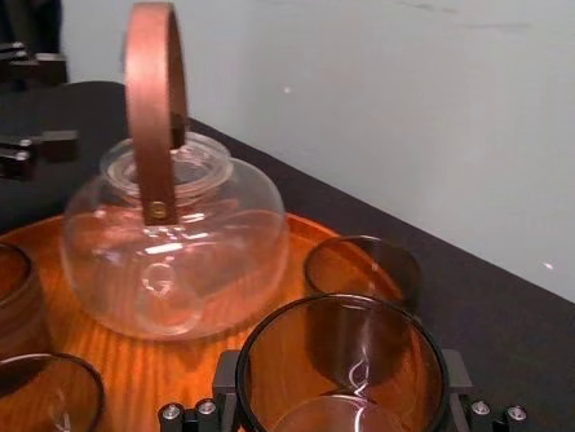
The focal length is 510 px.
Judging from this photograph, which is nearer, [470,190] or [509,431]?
[509,431]

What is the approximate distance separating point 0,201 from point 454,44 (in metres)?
0.41

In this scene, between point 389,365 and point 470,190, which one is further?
point 470,190

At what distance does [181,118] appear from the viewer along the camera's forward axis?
308mm

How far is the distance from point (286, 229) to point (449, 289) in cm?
12.7

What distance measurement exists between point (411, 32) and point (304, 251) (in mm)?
190

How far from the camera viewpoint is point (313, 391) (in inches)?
7.91

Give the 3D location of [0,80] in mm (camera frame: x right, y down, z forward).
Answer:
(-189, -90, 348)

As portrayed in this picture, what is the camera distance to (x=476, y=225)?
0.40 m

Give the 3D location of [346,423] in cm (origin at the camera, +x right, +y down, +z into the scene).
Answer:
(2.3, 7.9, 19.2)

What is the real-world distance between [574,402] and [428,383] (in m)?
0.16

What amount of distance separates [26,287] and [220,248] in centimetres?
10.1

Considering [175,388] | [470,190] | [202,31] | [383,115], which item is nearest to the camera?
[175,388]

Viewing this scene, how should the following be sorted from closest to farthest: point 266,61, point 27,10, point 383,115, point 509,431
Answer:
1. point 509,431
2. point 383,115
3. point 266,61
4. point 27,10

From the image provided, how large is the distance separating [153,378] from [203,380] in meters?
0.03

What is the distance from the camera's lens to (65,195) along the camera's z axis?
1.591 feet

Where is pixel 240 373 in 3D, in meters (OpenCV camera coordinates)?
(-0.015, 0.051, 0.167)

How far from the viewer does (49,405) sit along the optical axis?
24.1 cm

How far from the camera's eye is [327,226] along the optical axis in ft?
1.44

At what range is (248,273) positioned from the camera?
30.3 centimetres

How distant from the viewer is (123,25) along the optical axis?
750mm

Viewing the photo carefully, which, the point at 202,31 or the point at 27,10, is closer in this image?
the point at 202,31

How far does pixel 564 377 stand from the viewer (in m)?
0.29
